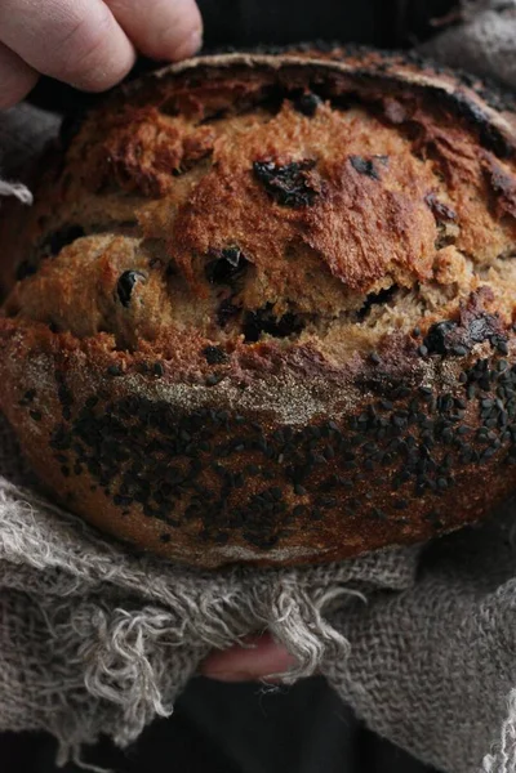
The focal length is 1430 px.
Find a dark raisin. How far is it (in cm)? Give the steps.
Position in the image: (287, 182)
Edges: (253, 166), (316, 195)
Span in pixels = √((316 - 253)² + (195 - 166)²) = 69 px
True span ≈ 2.0 cm
Depth = focal length × true span / span in pixels = 1430 × 2.0 / 69 = 41.4 cm
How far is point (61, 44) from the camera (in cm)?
41.8
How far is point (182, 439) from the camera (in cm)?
41.2
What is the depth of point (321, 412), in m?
0.407
